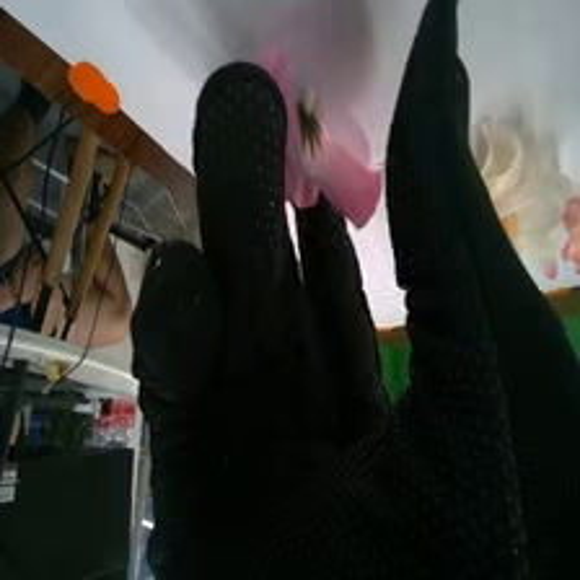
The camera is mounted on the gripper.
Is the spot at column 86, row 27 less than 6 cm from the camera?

no

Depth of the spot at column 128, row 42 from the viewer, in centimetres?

11.7 cm

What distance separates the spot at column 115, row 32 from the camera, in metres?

0.114 m

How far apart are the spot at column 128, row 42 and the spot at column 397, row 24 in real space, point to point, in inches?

4.1 in

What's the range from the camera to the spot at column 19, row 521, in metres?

0.546 m

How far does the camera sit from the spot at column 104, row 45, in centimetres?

11.7 cm

